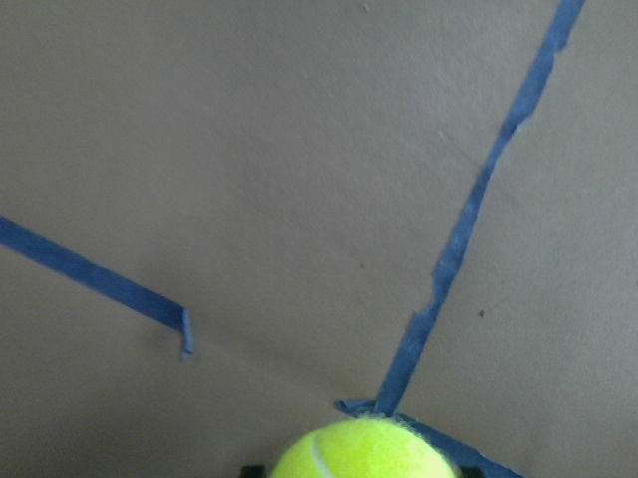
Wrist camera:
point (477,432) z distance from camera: 7.7 inches
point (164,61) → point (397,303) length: 5.5 inches
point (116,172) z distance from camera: 7.4 inches
